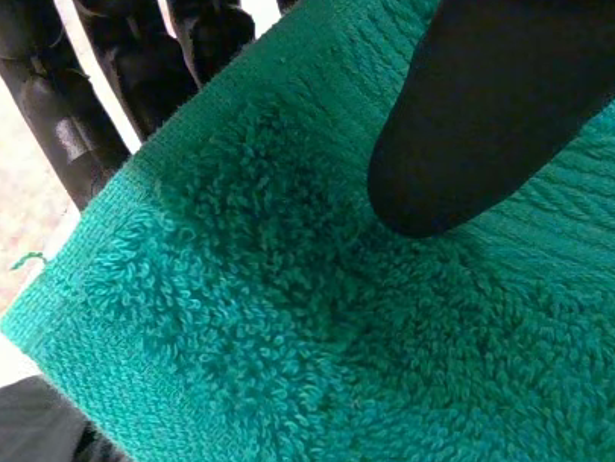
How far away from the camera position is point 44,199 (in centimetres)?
55.7

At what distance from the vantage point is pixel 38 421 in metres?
0.289

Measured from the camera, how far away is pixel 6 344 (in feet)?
1.684

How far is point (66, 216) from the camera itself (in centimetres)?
56.3

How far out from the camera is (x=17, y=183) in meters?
0.541
